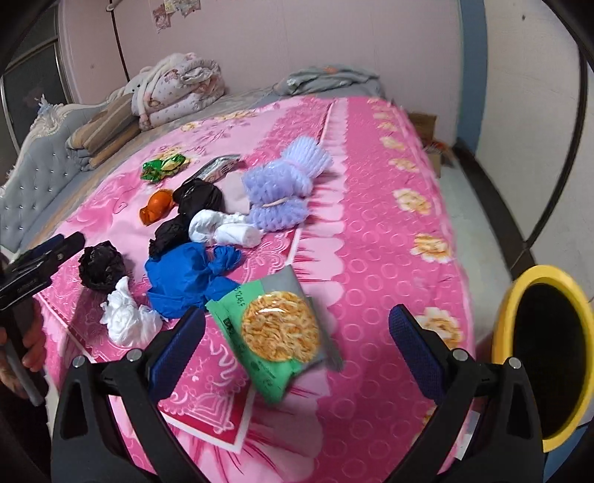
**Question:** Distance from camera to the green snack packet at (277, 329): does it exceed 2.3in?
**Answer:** Yes

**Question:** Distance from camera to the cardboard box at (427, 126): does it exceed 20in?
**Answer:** Yes

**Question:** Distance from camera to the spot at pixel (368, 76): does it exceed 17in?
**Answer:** Yes

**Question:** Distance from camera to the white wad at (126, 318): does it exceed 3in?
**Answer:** Yes

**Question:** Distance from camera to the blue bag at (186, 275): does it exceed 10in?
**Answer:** No

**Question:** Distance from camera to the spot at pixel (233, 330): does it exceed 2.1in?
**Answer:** Yes

